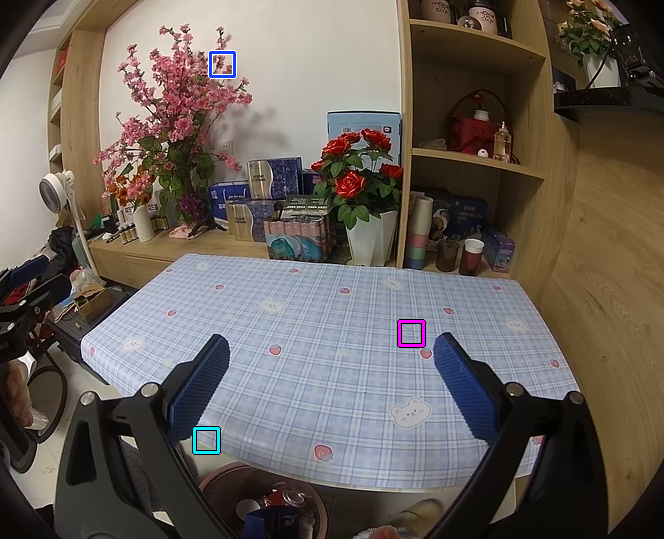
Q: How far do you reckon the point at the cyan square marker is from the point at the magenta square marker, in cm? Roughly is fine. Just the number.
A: 45
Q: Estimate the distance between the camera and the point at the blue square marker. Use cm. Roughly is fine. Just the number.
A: 85
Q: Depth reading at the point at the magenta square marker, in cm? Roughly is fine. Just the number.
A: 51
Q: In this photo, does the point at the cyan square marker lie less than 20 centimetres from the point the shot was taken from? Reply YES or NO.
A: NO
